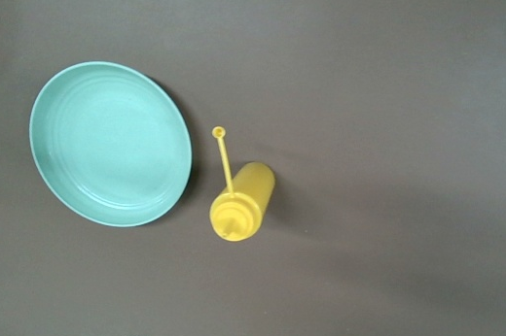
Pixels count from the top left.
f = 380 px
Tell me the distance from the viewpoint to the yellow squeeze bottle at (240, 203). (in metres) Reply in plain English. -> The depth of the yellow squeeze bottle at (240, 203) is 0.334 metres.
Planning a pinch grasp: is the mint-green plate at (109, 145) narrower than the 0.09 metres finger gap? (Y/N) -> N
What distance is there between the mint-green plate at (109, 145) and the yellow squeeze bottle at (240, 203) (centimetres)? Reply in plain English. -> The 3D distance between the mint-green plate at (109, 145) and the yellow squeeze bottle at (240, 203) comes to 24.0 centimetres.
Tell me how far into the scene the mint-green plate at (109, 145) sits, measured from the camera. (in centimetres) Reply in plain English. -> The z-distance from the camera to the mint-green plate at (109, 145) is 47.0 centimetres.
